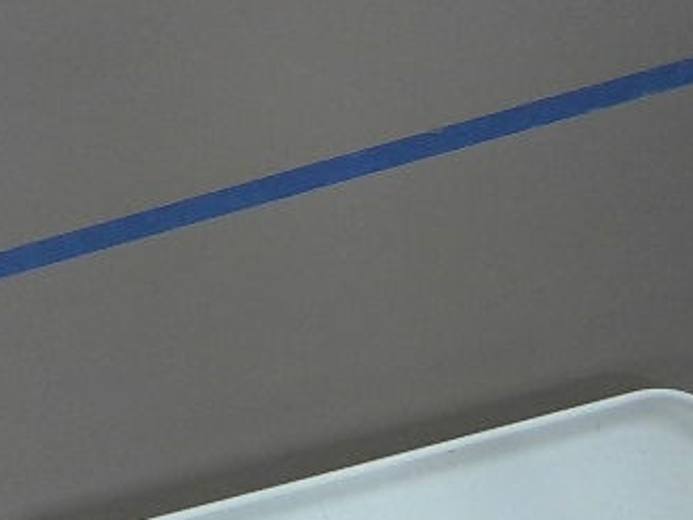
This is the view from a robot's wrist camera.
Q: Measure point (x=358, y=518) to point (x=250, y=66), straight line. In mm, please. Reply in plain English.
A: roughly 180 mm
Q: Q: distance between point (x=178, y=309) and point (x=544, y=506), in mm? Reply in plain English.
A: Estimated: 159 mm.
Q: How far off is point (x=590, y=316) from point (x=210, y=385), in mm? Reply in plain English.
A: Roughly 150 mm in a straight line.
Q: Estimate the camera's range to point (x=590, y=316). In mm, please. Reply in plain English.
A: 382 mm or so.
Q: How far from the camera would you say point (x=358, y=518) is, in mm? Reply in plain English.
A: It's roughly 384 mm from the lens.
